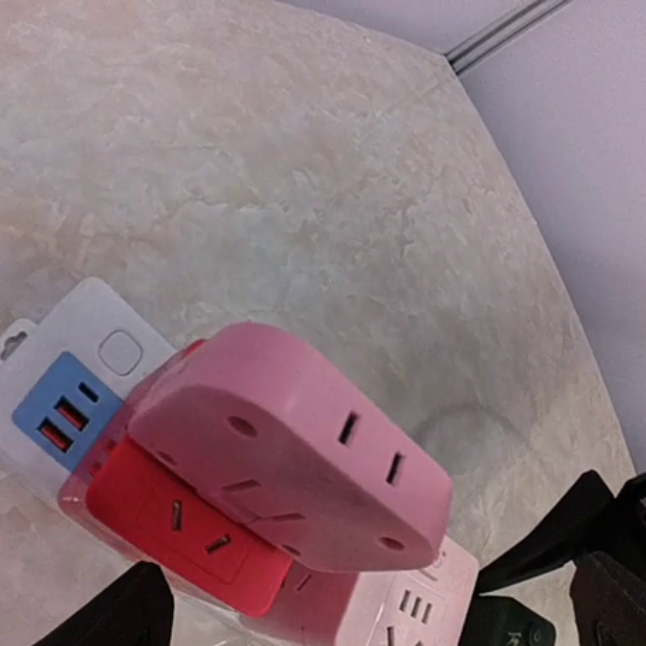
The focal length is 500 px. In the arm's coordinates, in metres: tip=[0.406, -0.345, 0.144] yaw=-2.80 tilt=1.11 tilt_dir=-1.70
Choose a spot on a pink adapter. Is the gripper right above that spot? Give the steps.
Pink adapter: pixel (320, 507)
Where the gripper would land: (264, 586)
Gap right in the picture ≈ -0.008 m, ignoring height (the point only appears right of the landing spot because of the viewpoint)
Gap up in the picture ≈ 0.018 m
Picture right, in the arm's axes = (cos(yaw), sin(yaw)) = (cos(-2.80), sin(-2.80)) = (-0.942, -0.335)
Picture up, in the arm's axes = (-sin(yaw), cos(yaw)) = (0.335, -0.942)
Move = gap right × picture right + gap up × picture up = -0.008 × (-0.942, -0.335) + 0.018 × (0.335, -0.942) = (0.014, -0.014) m
Goal = tip + move = (0.406, -0.345) + (0.014, -0.014) = (0.420, -0.359) m
Distance to move = √(0.014² + (-0.014)²) = 0.01980 m
Lined up (within 0.02 m)? 0.01980 < 0.02, so yes
